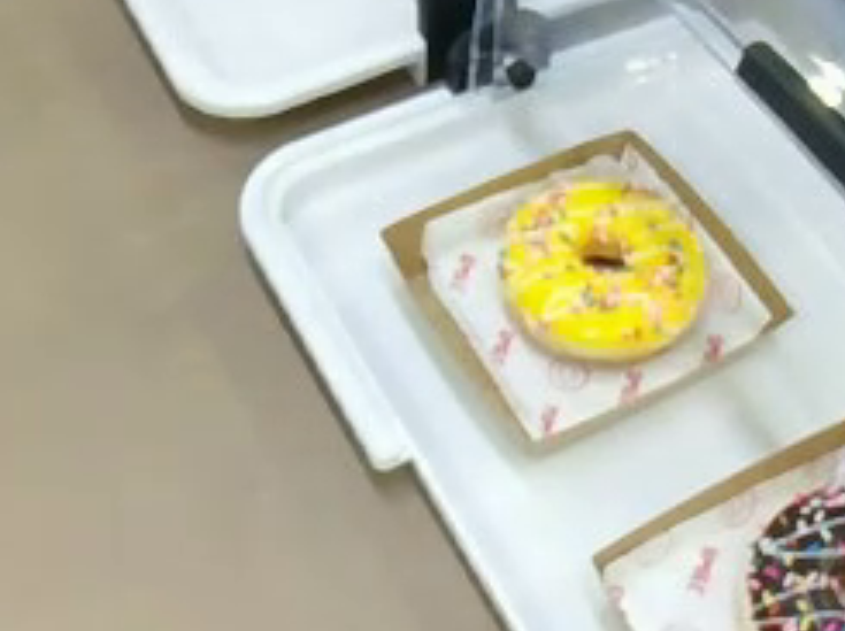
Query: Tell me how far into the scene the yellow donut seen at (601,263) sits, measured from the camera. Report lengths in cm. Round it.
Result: 55 centimeters
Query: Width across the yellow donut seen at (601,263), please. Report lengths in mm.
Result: 91 millimeters
